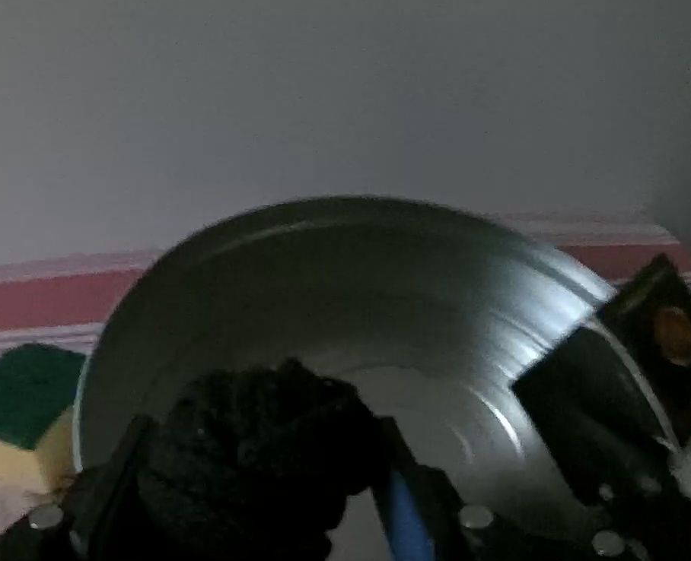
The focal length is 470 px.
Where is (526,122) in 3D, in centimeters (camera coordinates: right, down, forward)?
(15.6, -13.3, 36.3)

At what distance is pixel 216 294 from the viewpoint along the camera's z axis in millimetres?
217

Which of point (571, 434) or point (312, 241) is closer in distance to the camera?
point (571, 434)

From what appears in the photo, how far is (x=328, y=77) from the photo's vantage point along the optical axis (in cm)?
28.8

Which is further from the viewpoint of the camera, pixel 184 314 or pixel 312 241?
pixel 312 241

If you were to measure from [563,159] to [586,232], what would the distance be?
10.0cm

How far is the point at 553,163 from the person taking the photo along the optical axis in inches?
15.82

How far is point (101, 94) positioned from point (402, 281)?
0.208 m

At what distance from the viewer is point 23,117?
22.6 centimetres

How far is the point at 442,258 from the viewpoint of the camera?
26.0 cm

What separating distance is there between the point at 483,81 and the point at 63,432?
1.145 feet

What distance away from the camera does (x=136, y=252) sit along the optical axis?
31.2cm

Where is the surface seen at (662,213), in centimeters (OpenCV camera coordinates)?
(43.6, -9.5, 53.0)

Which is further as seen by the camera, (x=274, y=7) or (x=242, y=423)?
(x=274, y=7)

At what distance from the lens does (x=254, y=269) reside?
23.2 centimetres

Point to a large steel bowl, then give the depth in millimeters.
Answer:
(429, 277), 260 millimeters

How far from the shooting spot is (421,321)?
0.256m

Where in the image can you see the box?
[650, 353]

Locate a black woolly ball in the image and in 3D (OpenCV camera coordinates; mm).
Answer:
(254, 498), at (-15, 38, 76)

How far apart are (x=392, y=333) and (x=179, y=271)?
0.116m
